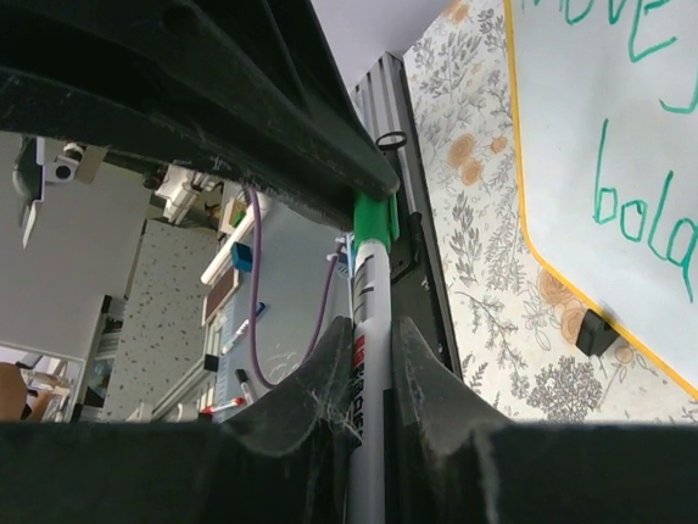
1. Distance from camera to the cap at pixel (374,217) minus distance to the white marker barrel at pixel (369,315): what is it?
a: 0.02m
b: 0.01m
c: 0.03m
c
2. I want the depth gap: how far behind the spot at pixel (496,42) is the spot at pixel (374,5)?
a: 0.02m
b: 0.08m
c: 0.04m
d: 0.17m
d
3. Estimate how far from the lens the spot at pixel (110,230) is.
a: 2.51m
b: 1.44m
a
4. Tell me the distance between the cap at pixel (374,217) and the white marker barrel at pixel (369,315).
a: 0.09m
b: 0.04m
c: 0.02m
b
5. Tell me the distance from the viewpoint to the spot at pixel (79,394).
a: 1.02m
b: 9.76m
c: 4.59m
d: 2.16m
d
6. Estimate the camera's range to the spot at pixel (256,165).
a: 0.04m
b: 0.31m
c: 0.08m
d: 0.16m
d
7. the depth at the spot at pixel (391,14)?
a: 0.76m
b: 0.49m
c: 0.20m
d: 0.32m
a
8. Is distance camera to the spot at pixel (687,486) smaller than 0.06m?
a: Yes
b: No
a
